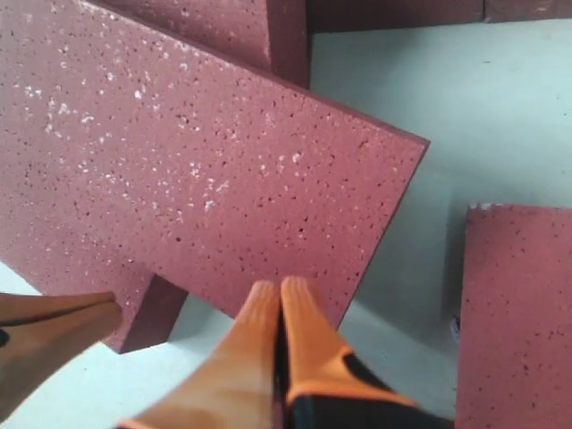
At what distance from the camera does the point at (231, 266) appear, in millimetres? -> about 220 millimetres
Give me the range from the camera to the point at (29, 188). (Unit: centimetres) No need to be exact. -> about 26 centimetres
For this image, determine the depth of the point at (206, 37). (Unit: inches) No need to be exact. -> about 9 inches
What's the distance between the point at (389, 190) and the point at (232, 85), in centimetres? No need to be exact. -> about 9 centimetres
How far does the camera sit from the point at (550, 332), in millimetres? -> about 200 millimetres
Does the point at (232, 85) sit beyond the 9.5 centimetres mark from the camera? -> yes
